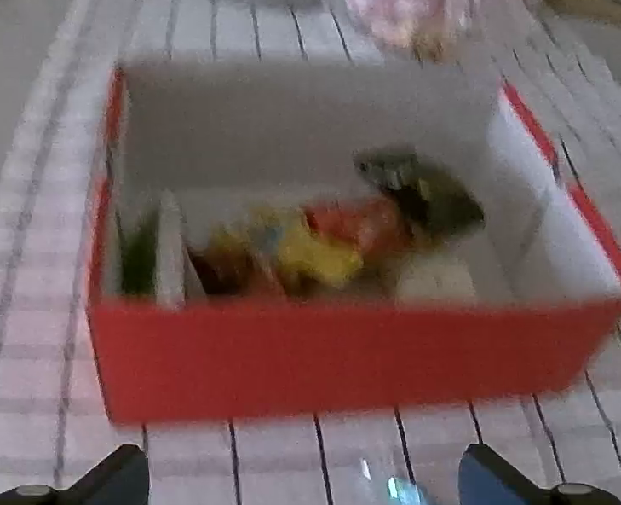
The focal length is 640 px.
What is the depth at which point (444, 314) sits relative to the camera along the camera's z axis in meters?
0.282

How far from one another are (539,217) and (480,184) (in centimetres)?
9.7

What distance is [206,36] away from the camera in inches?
26.54

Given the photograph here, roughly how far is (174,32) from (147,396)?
1.603ft

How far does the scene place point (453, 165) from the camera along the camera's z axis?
1.649 ft

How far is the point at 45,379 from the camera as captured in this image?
1.134 feet

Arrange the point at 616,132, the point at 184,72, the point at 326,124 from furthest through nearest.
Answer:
the point at 616,132, the point at 326,124, the point at 184,72

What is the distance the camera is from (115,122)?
0.357 m

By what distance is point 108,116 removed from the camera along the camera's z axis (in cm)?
35.6

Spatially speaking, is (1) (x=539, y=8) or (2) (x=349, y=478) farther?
(1) (x=539, y=8)

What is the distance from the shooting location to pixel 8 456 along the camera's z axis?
0.306m

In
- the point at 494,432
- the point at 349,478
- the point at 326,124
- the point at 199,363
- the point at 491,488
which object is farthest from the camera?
the point at 326,124

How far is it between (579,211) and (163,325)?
25.3 cm

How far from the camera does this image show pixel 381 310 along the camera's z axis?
0.899ft

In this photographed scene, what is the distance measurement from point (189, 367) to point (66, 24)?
0.521 metres

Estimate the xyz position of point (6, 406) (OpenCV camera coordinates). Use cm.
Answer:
(-17.4, 8.5, 32.8)

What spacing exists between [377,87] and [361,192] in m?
0.092

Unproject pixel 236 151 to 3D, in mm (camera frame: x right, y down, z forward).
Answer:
(-54, -74, 462)

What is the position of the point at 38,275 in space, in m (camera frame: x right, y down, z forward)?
(-0.181, 0.013, 0.399)

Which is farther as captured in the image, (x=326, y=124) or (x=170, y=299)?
(x=326, y=124)

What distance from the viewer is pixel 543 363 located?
342 mm

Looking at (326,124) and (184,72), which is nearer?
(184,72)

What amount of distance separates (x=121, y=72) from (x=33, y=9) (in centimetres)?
41.4
